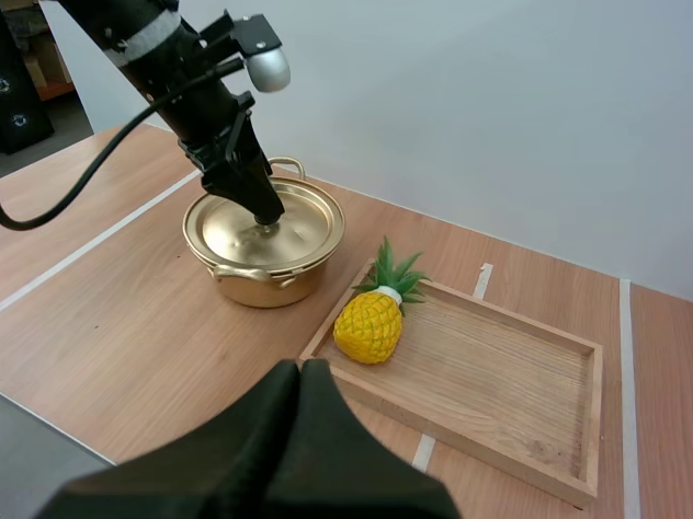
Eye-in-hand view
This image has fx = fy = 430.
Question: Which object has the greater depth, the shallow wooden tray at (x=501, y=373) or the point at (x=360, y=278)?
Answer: the point at (x=360, y=278)

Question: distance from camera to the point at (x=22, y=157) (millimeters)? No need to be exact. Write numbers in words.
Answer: two thousand thirty-two millimetres

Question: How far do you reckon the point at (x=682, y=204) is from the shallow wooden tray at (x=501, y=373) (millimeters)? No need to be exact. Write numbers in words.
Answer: two hundred seventy-six millimetres

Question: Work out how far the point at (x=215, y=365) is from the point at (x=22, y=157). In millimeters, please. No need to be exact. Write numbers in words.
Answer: two thousand two hundred forty-one millimetres

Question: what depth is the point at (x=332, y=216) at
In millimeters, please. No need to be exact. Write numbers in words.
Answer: four hundred seventy-one millimetres

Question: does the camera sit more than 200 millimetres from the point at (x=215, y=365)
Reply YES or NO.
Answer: YES

